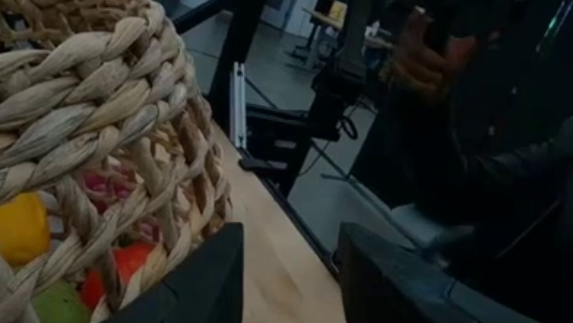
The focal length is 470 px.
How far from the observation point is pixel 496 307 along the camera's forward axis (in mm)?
69

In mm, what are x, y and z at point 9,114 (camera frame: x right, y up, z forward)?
(-52, 9, 85)

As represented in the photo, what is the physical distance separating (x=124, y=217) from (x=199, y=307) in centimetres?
5.4

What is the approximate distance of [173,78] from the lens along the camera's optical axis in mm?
123

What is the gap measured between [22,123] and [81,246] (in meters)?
0.029

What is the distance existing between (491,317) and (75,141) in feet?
0.268

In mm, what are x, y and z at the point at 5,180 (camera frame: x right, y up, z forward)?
(-53, -4, 85)

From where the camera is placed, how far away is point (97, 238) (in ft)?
0.336

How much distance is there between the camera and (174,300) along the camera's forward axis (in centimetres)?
6.6

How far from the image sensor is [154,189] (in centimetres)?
12.1

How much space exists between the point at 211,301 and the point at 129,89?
0.198 ft

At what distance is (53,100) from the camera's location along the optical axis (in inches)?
3.60

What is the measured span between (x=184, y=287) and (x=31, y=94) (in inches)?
1.94

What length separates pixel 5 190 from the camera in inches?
3.35

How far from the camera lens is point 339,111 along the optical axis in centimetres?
88.1

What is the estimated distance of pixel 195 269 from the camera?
0.077 metres

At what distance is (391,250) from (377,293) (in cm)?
1.0

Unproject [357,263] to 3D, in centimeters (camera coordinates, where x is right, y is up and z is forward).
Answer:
(1.4, -2.0, 9.2)
